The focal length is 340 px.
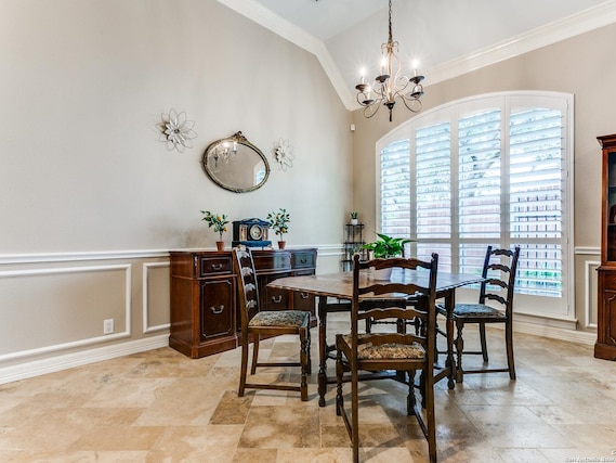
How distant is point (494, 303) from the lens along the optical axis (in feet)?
13.4

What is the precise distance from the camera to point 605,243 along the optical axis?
9.86 ft

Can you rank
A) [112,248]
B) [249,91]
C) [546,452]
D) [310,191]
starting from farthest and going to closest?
[310,191] > [249,91] > [112,248] > [546,452]

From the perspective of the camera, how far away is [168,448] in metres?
1.76

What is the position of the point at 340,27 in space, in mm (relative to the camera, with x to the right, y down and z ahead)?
(450, -2801, 4609)

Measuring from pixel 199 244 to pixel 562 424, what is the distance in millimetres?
3325

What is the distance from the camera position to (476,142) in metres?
4.07

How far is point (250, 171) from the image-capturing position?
4112 mm

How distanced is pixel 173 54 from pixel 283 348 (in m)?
3.20

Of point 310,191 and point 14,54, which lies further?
point 310,191

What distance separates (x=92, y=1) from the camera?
9.73 ft

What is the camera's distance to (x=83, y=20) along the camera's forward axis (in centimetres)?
293

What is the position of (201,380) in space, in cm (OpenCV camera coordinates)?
(-82, 115, 261)

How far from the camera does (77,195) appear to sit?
2.90 meters

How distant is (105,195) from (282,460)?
104 inches

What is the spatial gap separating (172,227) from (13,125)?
146cm

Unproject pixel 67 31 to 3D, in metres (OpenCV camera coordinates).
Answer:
(-2.03, -1.69, 2.85)

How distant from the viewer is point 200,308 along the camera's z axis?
3.09 meters

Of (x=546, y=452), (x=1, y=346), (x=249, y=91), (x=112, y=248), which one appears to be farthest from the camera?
(x=249, y=91)

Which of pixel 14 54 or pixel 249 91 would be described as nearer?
pixel 14 54

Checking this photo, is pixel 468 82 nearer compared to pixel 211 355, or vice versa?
pixel 211 355

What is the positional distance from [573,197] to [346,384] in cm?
301

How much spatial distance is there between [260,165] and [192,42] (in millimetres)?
1488
